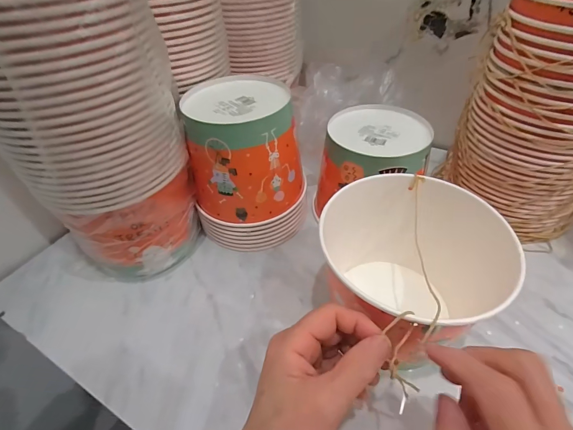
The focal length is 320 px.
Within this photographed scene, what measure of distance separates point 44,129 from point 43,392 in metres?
0.546

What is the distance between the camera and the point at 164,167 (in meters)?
0.338

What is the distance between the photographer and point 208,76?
1.394 ft

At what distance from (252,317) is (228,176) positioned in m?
0.167

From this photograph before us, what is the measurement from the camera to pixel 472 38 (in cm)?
47.6

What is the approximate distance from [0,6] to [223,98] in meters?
0.227

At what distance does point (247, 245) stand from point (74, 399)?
20.50 inches

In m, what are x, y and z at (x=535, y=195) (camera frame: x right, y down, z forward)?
(0.299, -0.023, 0.381)

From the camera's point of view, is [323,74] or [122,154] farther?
[323,74]

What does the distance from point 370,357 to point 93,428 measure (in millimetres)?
791

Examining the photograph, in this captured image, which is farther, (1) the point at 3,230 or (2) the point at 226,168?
(1) the point at 3,230

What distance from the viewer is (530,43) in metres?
0.312

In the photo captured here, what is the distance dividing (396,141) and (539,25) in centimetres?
16.6

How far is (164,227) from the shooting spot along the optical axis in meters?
0.375

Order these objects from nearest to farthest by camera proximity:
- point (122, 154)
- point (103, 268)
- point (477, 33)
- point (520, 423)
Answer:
point (520, 423) → point (122, 154) → point (103, 268) → point (477, 33)

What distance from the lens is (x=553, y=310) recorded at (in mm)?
357

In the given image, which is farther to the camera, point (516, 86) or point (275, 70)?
point (275, 70)

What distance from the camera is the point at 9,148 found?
273 mm

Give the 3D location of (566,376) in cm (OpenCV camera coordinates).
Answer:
(27.1, 15.7, 30.8)

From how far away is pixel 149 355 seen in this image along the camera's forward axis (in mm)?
350

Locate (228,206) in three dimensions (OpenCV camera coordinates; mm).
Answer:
(-72, -10, 395)

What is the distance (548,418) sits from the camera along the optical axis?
16.0 cm

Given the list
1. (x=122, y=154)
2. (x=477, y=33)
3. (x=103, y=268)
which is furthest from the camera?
(x=477, y=33)
